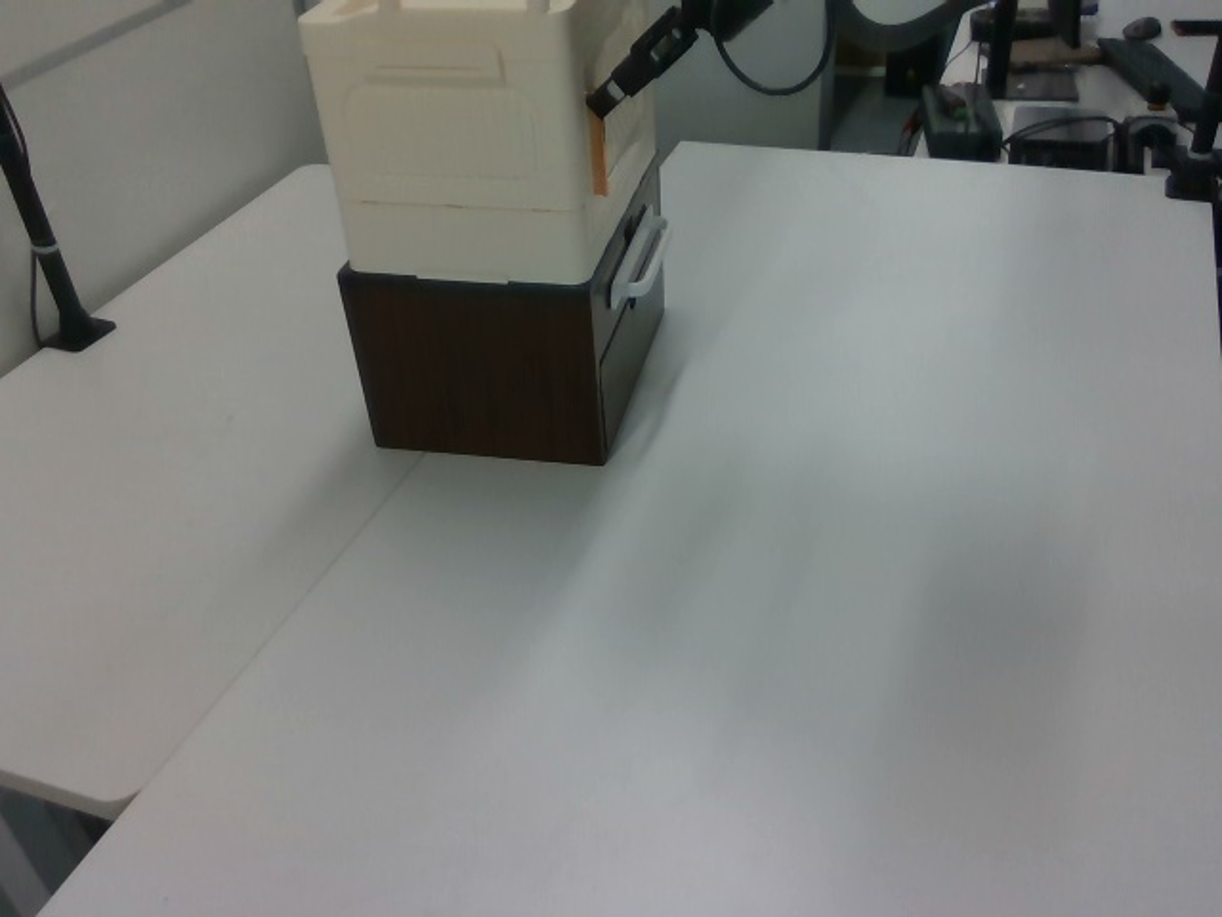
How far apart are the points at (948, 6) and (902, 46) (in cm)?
4.2
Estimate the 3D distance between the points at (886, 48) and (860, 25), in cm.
2.8
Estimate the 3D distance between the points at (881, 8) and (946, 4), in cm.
4.4
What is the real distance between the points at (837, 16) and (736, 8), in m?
0.12
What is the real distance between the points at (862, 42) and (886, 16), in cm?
3.5
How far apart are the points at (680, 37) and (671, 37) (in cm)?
0.8
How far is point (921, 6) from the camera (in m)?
0.80
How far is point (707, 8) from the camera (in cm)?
93.9
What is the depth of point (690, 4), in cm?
94.2
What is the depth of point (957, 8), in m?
0.80
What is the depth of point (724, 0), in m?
0.93
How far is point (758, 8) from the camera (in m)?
0.94
